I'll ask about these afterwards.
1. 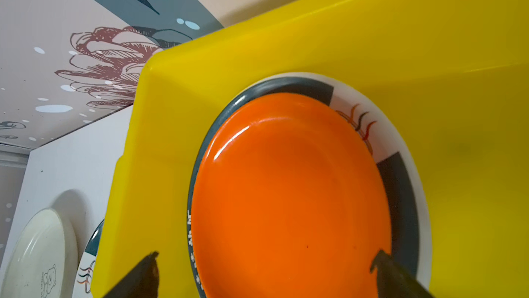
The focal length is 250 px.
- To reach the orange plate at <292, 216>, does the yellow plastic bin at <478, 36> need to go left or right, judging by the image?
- left
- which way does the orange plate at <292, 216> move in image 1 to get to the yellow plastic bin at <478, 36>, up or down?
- up
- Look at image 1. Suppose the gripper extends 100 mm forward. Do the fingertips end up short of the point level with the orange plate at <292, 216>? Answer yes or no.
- no
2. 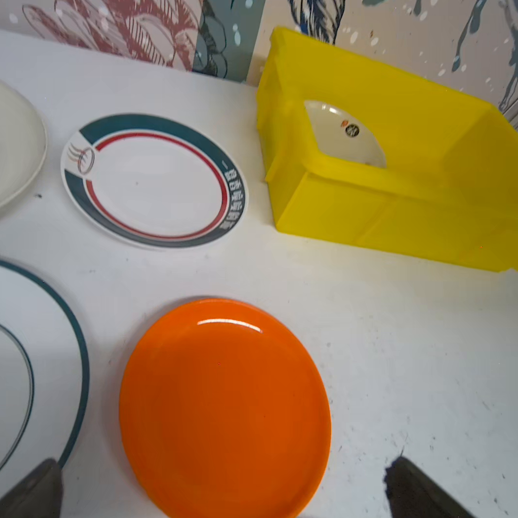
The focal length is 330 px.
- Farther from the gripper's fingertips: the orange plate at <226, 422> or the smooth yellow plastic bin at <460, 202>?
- the smooth yellow plastic bin
